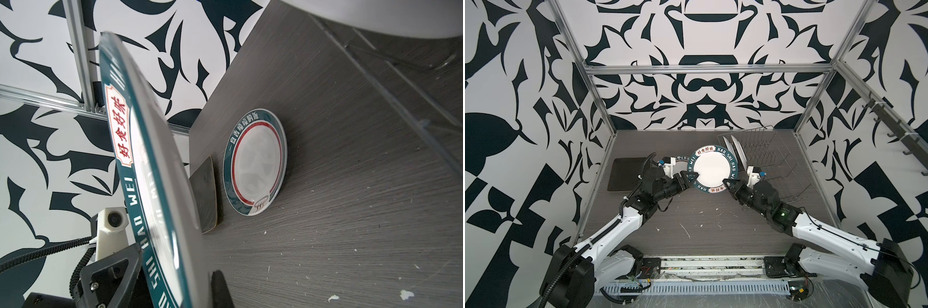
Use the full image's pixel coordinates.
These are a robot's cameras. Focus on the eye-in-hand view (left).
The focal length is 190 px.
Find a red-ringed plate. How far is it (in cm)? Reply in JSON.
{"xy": [255, 161], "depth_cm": 39.2}
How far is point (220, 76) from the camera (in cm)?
64.3
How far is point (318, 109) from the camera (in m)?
0.280
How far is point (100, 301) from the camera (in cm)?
17.9
